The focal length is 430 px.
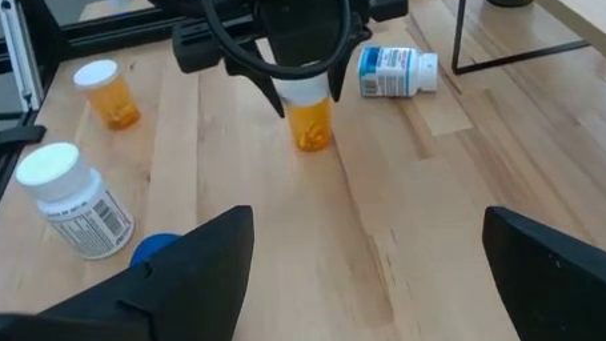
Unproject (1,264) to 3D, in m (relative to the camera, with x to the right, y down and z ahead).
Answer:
(-0.256, 0.079, 0.389)

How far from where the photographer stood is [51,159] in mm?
325

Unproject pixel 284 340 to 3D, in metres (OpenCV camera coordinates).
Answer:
(-0.012, 0.116, 0.304)

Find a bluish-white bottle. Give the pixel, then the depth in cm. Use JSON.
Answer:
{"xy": [396, 68], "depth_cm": 43.4}

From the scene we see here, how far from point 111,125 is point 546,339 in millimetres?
488

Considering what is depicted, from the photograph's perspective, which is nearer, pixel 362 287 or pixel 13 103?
pixel 362 287

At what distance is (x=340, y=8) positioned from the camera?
268 mm

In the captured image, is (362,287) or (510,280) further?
(362,287)

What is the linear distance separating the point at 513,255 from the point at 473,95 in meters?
0.391

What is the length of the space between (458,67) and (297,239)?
0.280 meters

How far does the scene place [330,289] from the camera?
324 mm

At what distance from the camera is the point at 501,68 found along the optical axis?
1.535 feet

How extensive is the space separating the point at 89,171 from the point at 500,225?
32.1 cm

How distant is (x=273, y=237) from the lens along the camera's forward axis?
0.363 metres

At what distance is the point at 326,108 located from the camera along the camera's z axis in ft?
1.294

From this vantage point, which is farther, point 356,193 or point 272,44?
point 356,193

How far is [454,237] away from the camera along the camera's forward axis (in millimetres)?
335

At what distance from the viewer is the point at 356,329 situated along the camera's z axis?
301 mm
